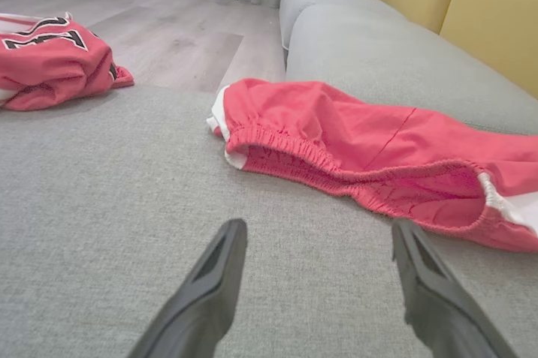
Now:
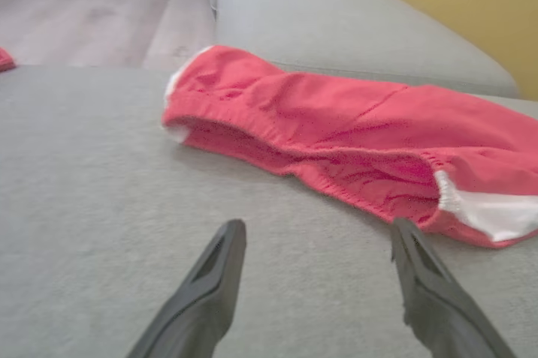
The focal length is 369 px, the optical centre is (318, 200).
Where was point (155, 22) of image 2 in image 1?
[229, 55]
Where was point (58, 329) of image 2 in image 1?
hidden
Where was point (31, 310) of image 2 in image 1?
[162, 283]
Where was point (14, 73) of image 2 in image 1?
[133, 90]
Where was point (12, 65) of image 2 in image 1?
[131, 83]
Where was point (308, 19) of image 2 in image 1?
[379, 64]
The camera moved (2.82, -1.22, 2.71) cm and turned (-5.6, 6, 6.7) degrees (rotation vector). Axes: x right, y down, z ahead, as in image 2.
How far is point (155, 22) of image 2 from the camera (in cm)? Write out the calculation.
Match in image 1: (229, 55)
Lens distortion: small
With the camera's turn undone = (229, 55) rotated by (5.6, -6, -6.7) degrees = (162, 20)
Disparity in x = 162 − 155 = 7 px, too small to triangulate
Depth by eye ≈ 167.1 cm
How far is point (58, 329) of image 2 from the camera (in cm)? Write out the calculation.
Match in image 1: hidden, so can't triangulate
Depth by eye ≈ 14.6 cm
